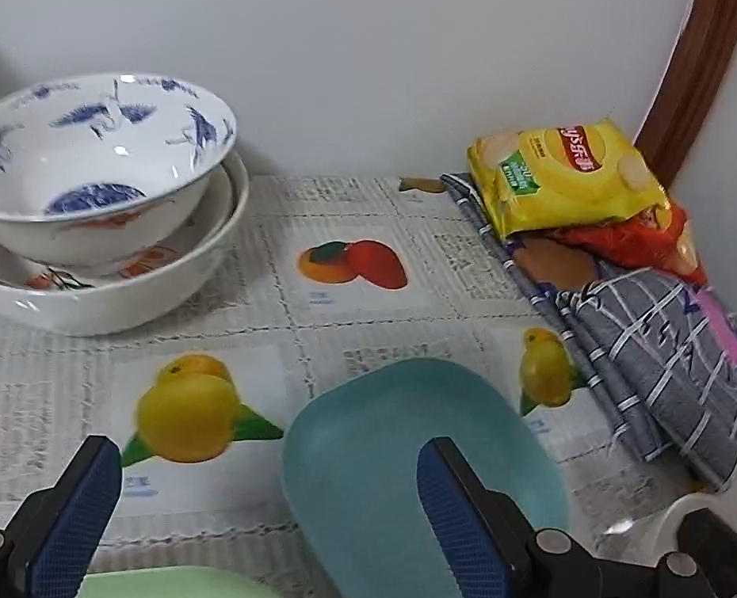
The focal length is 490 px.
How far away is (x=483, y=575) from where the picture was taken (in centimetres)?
7.4

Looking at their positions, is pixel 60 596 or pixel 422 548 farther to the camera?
pixel 422 548

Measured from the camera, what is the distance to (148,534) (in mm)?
188

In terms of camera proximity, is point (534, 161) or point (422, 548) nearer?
point (422, 548)

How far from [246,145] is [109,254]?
0.22 m

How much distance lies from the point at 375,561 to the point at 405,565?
0.02m

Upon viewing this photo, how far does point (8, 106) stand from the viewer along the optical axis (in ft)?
0.79

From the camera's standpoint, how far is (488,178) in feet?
1.38

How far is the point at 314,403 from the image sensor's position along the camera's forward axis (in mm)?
237

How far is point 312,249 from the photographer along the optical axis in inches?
14.13

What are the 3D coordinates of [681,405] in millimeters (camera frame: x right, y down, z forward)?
(220, 67, 279)

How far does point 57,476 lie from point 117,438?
38 millimetres

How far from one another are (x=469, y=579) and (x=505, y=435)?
20.0 centimetres

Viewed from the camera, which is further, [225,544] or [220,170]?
[220,170]

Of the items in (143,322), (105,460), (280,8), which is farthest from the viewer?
(280,8)

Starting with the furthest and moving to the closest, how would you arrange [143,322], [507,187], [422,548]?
1. [507,187]
2. [143,322]
3. [422,548]

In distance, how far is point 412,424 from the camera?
0.27 m

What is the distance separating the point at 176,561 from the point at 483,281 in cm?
30.4

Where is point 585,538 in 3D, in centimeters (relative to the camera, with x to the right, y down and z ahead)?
(13.9, 14.0, 25.1)

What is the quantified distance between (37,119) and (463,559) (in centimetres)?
35.1

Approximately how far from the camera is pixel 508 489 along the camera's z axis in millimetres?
252

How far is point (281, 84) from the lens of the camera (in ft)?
1.22

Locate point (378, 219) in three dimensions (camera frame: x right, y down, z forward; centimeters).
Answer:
(0.9, -6.6, 40.9)
